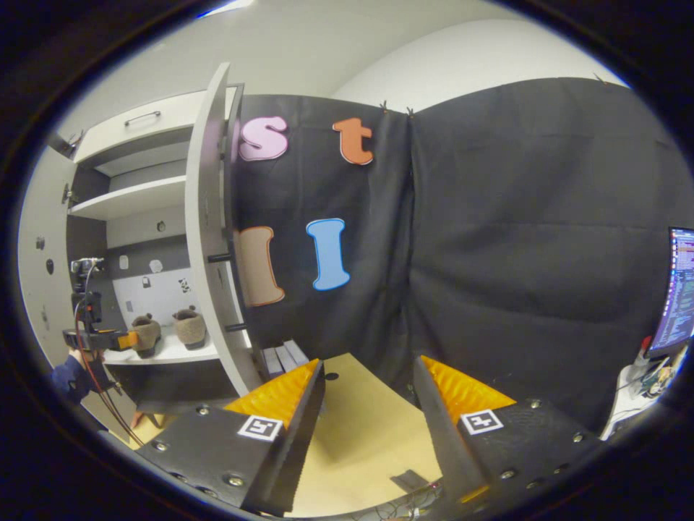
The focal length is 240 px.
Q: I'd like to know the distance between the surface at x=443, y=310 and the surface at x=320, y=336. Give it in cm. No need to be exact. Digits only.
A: 57
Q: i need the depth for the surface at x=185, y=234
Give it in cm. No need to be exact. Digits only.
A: 63
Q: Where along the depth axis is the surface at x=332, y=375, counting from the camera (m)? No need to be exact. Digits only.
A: 0.92
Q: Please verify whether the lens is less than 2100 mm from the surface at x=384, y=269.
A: yes
